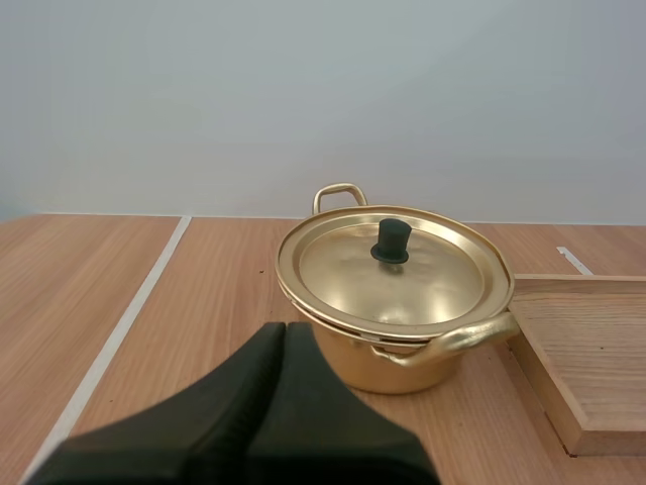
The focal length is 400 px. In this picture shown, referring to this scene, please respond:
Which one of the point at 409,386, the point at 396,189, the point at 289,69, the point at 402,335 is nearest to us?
the point at 402,335

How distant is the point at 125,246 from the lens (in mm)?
429

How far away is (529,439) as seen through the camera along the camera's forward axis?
9.70 inches

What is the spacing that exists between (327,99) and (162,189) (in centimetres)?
22.4

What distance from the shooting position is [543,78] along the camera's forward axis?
414 millimetres

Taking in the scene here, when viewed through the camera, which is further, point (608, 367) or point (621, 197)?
point (621, 197)

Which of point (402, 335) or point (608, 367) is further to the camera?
point (608, 367)

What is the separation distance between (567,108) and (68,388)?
53.3 cm

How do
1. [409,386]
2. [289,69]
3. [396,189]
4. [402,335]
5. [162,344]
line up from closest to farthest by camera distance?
[402,335]
[409,386]
[162,344]
[289,69]
[396,189]

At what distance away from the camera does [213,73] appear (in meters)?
0.41

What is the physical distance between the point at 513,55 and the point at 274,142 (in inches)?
10.54

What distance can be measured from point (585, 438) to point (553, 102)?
0.34 meters

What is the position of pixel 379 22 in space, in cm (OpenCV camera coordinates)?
(5.0, -21.0, 38.4)

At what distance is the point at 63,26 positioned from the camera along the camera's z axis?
0.38 meters

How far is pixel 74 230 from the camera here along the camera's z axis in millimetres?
454

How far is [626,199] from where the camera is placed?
0.49 meters

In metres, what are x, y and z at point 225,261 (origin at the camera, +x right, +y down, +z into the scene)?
(-0.107, 0.025, 0.410)

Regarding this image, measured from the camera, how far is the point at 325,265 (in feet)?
0.94

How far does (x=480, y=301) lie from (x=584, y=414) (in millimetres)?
89

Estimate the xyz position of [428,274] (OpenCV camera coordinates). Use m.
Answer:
(0.069, 0.026, 0.272)

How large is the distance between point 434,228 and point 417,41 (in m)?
0.20

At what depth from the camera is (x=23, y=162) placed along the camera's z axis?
450 mm

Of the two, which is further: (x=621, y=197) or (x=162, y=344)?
(x=621, y=197)
